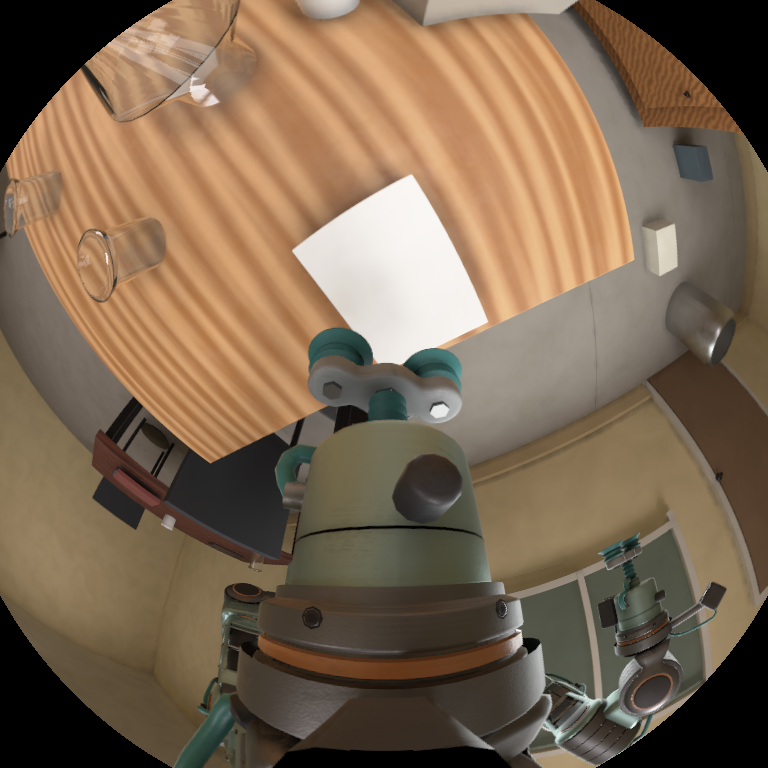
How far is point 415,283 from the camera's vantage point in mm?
255

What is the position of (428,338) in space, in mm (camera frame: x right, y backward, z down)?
(51, -295, -52)

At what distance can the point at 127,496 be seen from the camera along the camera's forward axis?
1285 mm

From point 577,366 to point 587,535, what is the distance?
1119 mm

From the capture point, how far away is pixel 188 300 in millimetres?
307

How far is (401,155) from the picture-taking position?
0.207m

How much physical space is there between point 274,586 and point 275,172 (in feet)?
10.687

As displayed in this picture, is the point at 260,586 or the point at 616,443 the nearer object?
the point at 616,443

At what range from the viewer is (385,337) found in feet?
0.970

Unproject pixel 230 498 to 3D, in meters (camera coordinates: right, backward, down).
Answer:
(-0.516, -0.728, 0.385)

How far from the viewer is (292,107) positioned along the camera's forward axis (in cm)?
16.2

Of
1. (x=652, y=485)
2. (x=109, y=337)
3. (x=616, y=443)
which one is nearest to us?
(x=109, y=337)

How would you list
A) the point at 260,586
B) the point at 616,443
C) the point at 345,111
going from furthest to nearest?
the point at 260,586 → the point at 616,443 → the point at 345,111

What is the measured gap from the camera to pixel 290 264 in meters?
0.287

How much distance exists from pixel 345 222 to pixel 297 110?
165 mm

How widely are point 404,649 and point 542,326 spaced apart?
1.514 m

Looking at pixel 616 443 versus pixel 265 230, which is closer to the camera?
pixel 265 230

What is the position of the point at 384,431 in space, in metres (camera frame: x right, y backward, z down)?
(0.000, -0.066, 0.012)

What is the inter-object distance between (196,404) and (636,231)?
201.2 centimetres

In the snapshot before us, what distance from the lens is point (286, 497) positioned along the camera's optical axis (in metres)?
0.066

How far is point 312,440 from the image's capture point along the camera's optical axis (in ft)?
5.955

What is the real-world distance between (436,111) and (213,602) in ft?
15.036

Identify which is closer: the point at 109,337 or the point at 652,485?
the point at 109,337
